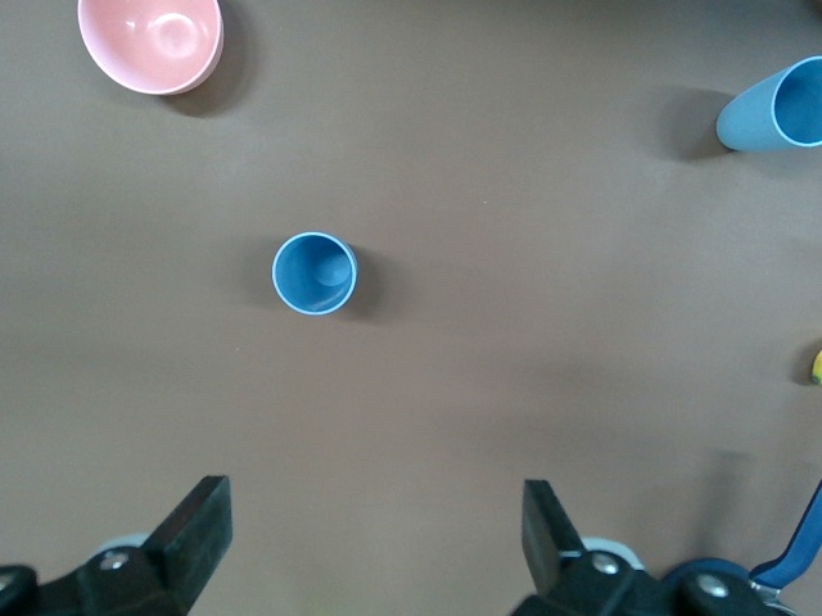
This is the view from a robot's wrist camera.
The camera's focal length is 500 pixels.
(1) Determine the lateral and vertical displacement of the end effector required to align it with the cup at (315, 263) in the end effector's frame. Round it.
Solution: left 0.10 meters, up 0.07 meters
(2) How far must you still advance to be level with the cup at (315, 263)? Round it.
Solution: 0.42 meters
